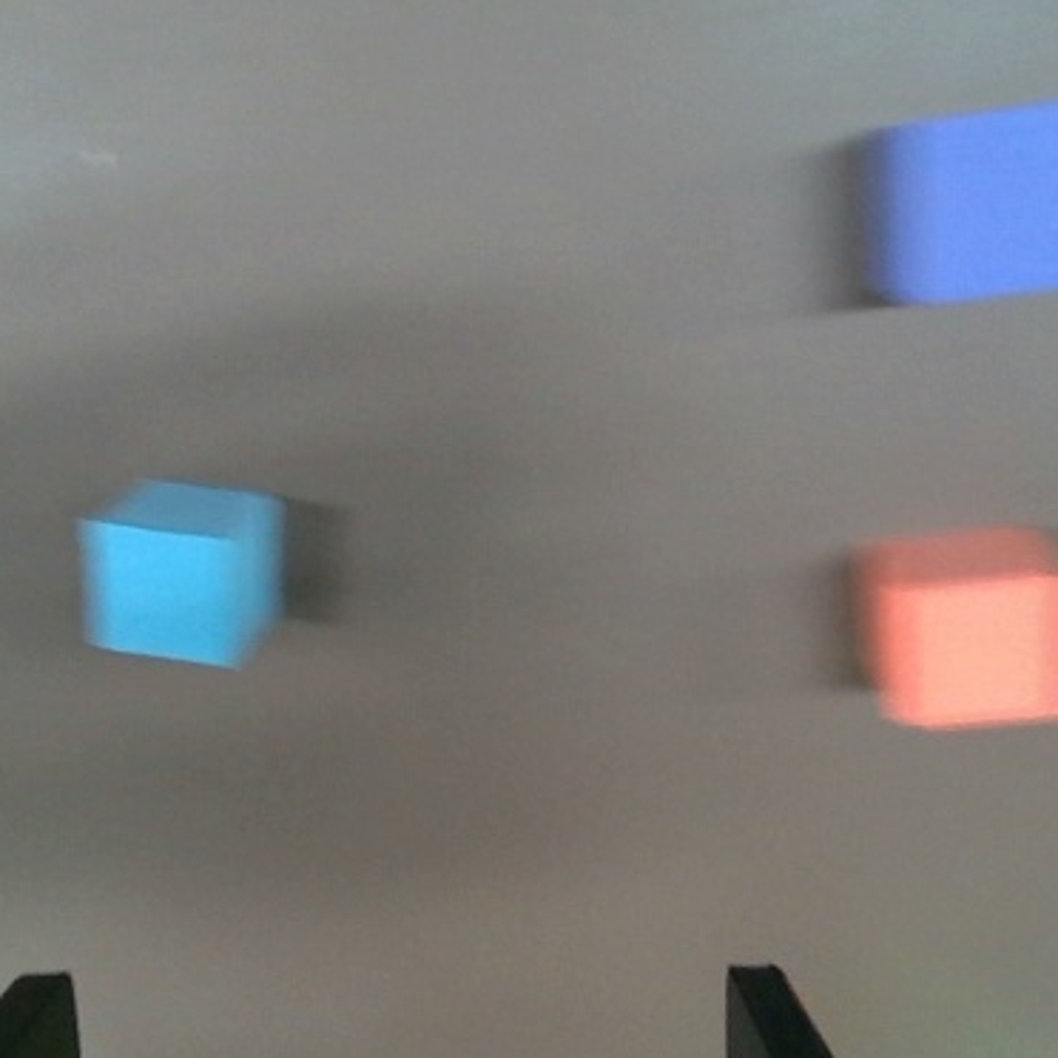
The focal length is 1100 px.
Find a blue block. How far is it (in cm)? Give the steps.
Location: (1002, 200)
Endpoints: (991, 112), (1013, 293)
Size in the image = √((1013 − 991)² + (293 − 112)²) = 182 px
Physical size ≈ 5.9 cm
Distance from the camera = focal length × physical size ÷ size in the image = 1100 × 5.9 ÷ 182 = 35.7 cm
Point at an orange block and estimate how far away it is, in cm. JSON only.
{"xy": [971, 612], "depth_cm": 41.9}
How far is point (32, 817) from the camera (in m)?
0.593
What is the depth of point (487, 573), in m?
0.506
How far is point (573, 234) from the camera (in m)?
0.444
